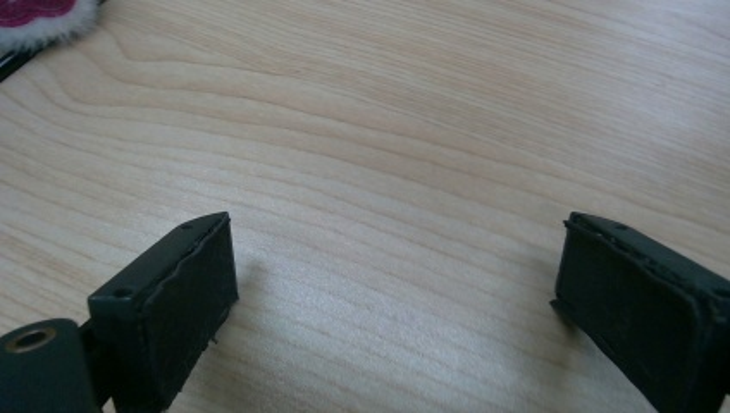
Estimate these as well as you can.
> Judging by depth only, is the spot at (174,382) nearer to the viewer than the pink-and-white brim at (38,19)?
yes
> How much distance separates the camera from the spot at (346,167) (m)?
0.118 m
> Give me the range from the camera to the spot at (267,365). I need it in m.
0.092 m
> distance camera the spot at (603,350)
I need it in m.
0.075 m
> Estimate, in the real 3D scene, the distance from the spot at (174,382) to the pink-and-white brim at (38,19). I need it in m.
0.153 m
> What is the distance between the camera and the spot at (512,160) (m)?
0.119 m
